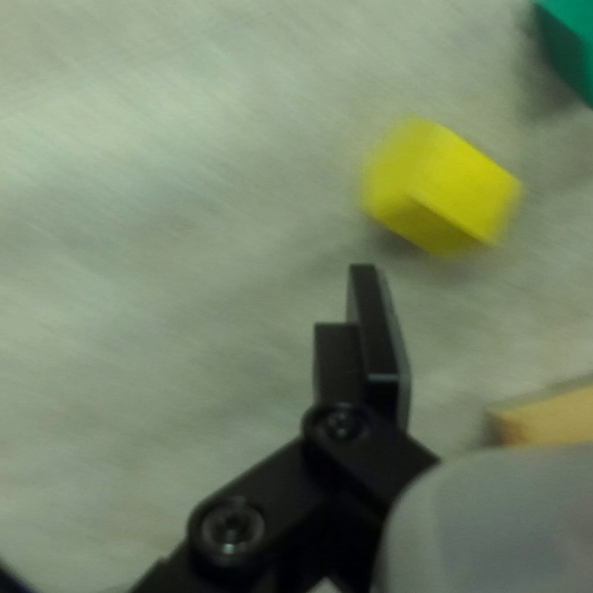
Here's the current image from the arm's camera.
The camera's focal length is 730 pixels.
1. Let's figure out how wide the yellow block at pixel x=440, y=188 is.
5.6 centimetres
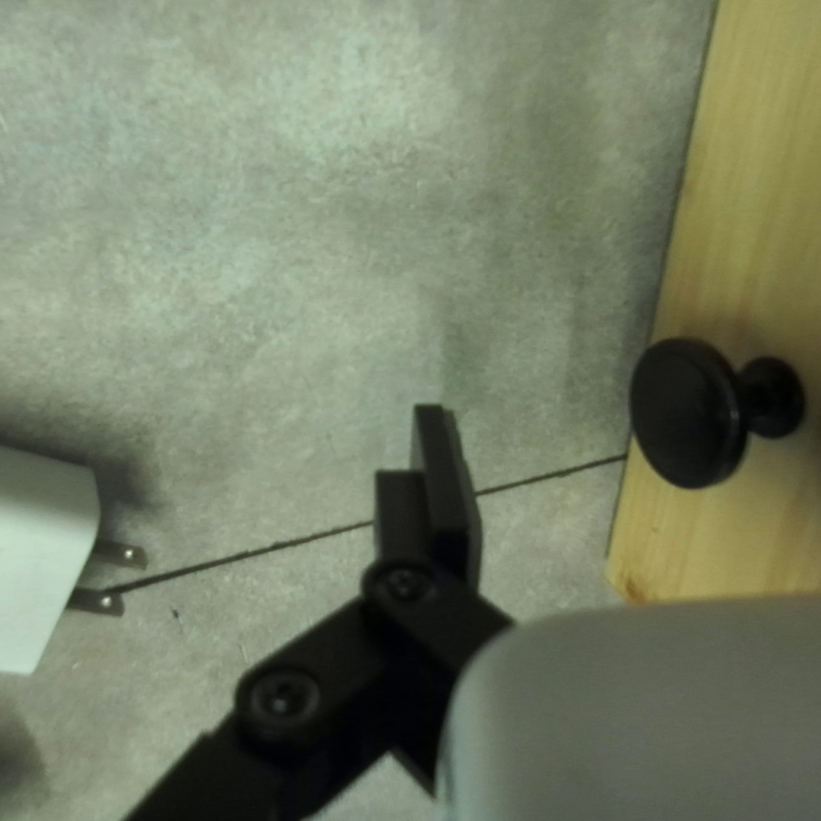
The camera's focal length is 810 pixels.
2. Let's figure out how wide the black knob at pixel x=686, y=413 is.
3.2 centimetres
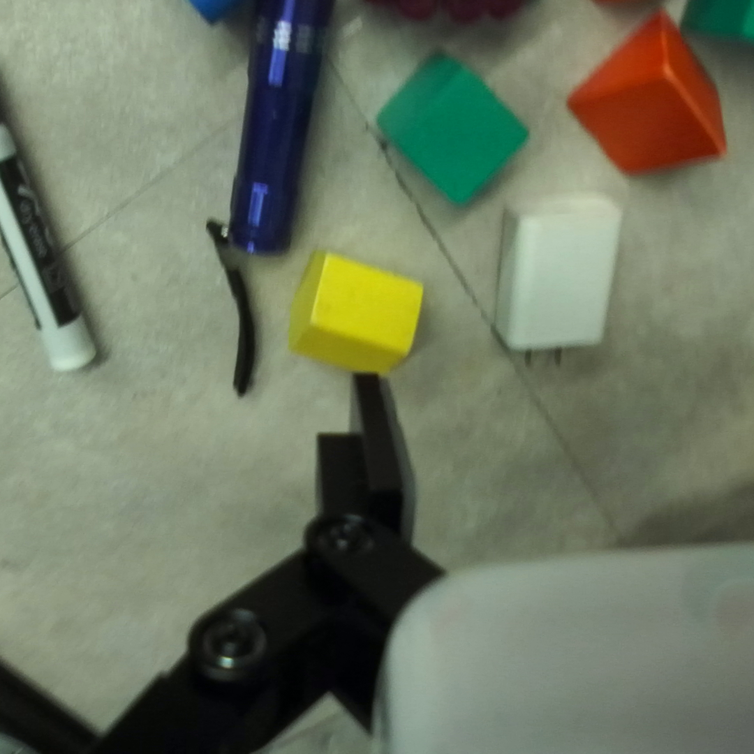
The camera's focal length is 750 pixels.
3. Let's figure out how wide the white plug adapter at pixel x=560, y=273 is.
4.3 centimetres
